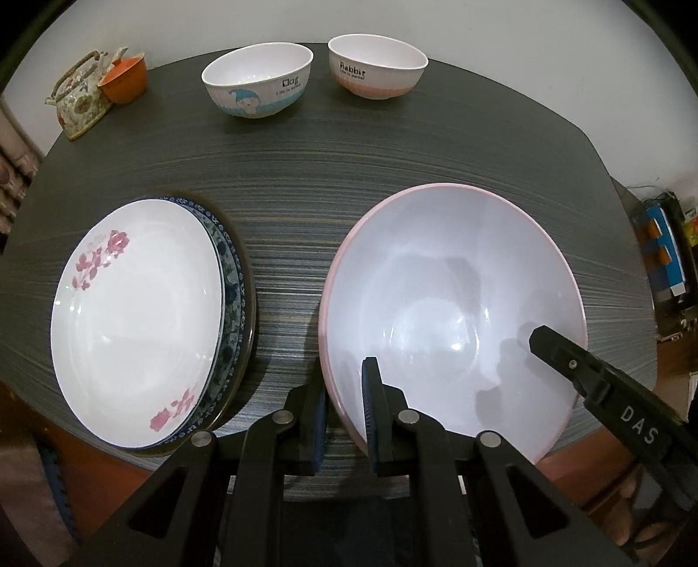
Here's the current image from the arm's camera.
(1) What's the length of the vector from the spot at <373, 297> to the spot at <316, 232>? Report lengths in meters. A rough figure will do.
Solution: 0.07 m
(2) If I'm looking through this camera, how far away is the spot at <151, 425>? Report lengths in meters. A rough figure will do.
Solution: 0.13 m
(3) How far off is the spot at <316, 232> from whoever took this picture? Report lengths in meters. A rough figure will do.
Solution: 0.20 m
